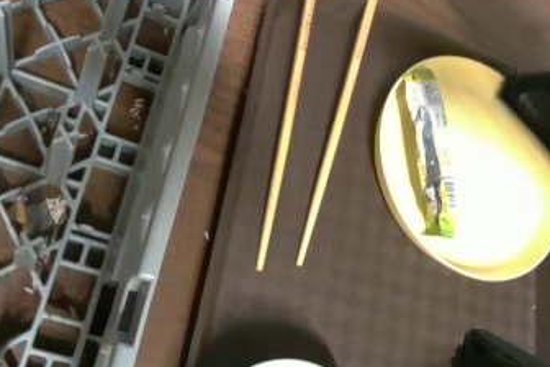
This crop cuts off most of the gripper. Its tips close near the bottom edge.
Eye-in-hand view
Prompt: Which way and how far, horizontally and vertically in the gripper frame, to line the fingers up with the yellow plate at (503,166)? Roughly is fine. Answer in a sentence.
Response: It's 25 cm to the right and 13 cm down in the gripper's frame.

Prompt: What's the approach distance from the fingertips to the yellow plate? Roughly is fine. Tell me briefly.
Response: 34 cm along the approach axis.

